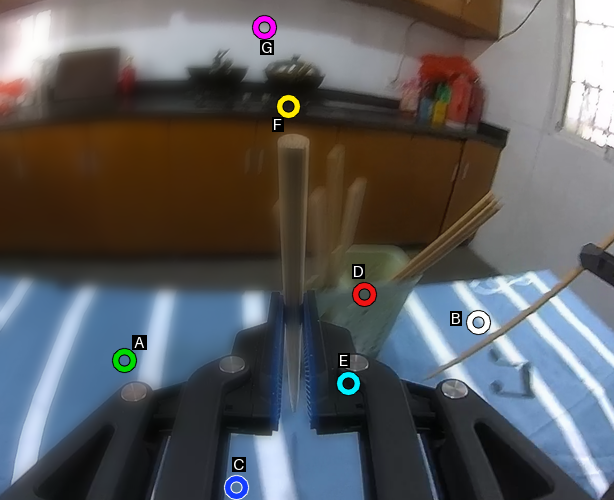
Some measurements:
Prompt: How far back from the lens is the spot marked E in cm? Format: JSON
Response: {"value_cm": 7.7}

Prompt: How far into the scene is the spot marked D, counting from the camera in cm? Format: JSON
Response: {"value_cm": 30.7}

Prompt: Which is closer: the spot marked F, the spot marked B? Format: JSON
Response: {"value": "spot marked B"}

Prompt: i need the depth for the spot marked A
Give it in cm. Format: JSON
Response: {"value_cm": 32.8}

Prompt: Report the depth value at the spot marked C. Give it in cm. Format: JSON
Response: {"value_cm": 23.3}

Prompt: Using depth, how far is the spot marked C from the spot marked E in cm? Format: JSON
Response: {"value_cm": 25.6}

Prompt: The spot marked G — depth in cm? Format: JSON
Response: {"value_cm": 148.7}

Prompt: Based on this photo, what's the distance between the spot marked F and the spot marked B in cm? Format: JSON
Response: {"value_cm": 123.5}

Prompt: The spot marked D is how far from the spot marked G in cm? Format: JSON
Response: {"value_cm": 177.7}

